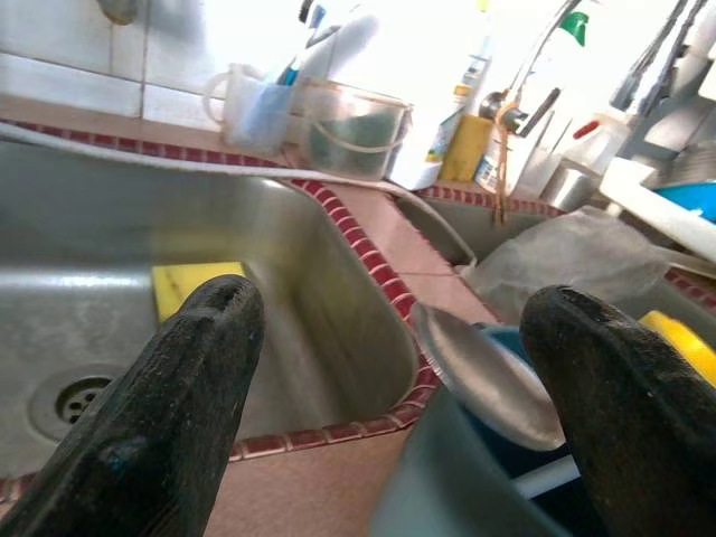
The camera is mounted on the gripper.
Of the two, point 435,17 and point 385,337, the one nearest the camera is point 385,337.
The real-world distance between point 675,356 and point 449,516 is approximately 97 mm.
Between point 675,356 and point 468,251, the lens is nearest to point 675,356.
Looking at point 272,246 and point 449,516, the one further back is point 272,246.
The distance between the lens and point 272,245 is 506 mm.
